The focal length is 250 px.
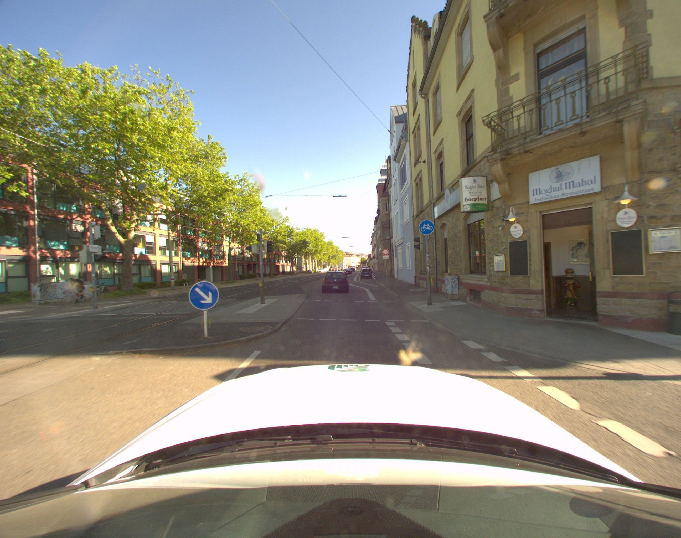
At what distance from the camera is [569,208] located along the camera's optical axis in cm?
634

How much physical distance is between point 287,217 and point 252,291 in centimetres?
3759

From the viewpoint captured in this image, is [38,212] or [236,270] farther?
[236,270]

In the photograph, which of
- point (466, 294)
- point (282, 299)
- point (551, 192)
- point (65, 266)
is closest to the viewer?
point (551, 192)

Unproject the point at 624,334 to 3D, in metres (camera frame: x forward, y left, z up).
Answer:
(5.12, -5.62, -1.32)

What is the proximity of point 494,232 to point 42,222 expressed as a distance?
30751mm

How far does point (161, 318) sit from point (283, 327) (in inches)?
185

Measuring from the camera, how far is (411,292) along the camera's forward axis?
15.1 m

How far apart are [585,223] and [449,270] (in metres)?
6.89

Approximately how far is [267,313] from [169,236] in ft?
81.7

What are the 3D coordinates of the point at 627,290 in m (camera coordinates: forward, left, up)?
(5.53, -6.13, -0.50)

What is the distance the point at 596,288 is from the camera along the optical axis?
5.88 metres

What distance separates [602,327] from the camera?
18.5 feet

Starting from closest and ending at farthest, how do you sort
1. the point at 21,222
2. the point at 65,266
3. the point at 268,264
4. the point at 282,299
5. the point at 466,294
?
the point at 466,294 → the point at 282,299 → the point at 21,222 → the point at 65,266 → the point at 268,264

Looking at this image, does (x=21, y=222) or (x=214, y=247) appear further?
(x=214, y=247)

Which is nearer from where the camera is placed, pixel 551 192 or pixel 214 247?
pixel 551 192

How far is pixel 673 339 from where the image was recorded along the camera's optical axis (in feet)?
15.4

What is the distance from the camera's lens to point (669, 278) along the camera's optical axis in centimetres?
530

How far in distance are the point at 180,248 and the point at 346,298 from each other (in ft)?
103

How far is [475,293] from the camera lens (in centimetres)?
970

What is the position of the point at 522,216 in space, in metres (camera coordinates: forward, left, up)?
(6.95, -4.83, 1.38)

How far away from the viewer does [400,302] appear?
1149 cm

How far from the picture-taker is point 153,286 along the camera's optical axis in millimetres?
28024
